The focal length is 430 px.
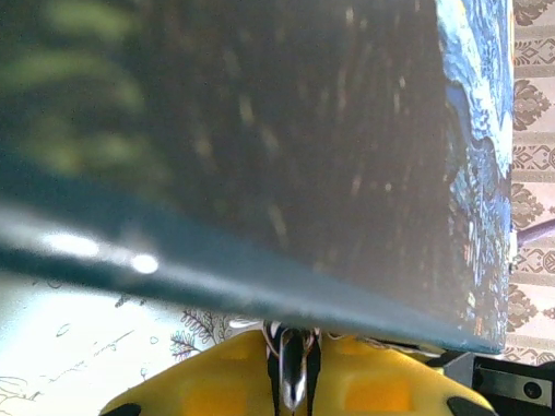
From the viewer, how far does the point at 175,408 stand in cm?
6.4

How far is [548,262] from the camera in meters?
0.566

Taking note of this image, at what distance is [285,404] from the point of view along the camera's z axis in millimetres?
71

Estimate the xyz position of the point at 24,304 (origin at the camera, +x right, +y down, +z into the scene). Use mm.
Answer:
(-55, 21, 93)

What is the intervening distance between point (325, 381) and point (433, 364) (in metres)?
0.070

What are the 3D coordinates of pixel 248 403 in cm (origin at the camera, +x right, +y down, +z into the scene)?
(-0.4, 3.0, 6.5)

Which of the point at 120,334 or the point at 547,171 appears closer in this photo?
the point at 120,334

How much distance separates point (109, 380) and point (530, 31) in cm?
65.0

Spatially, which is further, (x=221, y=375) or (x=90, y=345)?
(x=90, y=345)

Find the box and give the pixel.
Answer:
(260, 97)

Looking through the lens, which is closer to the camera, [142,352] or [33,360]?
[33,360]

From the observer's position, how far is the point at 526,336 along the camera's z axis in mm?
584

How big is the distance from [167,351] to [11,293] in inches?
2.44

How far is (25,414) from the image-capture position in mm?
96

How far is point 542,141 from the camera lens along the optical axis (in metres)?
0.559

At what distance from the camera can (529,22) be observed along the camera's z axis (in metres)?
0.555

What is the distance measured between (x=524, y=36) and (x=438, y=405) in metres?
0.641

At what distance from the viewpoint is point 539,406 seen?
15.9 cm
